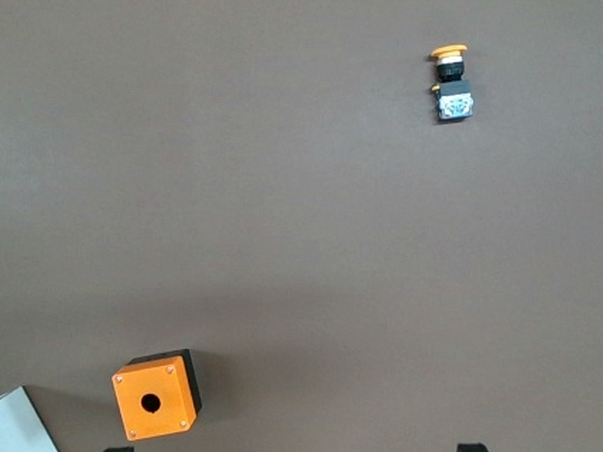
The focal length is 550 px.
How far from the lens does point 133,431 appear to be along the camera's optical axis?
0.605m

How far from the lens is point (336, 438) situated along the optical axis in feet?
2.151

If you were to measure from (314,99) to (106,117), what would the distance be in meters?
0.240

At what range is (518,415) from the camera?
0.639 metres

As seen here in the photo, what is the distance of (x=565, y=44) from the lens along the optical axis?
0.607m

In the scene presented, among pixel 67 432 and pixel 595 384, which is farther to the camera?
pixel 67 432

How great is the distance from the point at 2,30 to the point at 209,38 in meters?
0.237

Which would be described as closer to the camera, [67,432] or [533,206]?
[533,206]

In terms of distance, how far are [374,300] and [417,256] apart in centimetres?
7.2

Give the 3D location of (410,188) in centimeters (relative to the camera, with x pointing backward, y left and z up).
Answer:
(-63.0, -12.6, 4.3)

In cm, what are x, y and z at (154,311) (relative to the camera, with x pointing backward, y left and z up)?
(-65.9, 17.5, -10.3)

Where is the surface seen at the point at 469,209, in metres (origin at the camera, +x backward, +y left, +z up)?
(-0.627, -0.195, 0.019)

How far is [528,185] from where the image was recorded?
62.0cm

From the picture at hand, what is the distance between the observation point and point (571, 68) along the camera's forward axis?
23.96 inches

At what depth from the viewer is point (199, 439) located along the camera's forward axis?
66.6 cm

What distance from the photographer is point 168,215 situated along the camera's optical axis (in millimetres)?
650

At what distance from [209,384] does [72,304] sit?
0.190m

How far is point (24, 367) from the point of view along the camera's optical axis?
674mm

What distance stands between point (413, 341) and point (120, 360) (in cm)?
35.4

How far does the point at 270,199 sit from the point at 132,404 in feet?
0.906
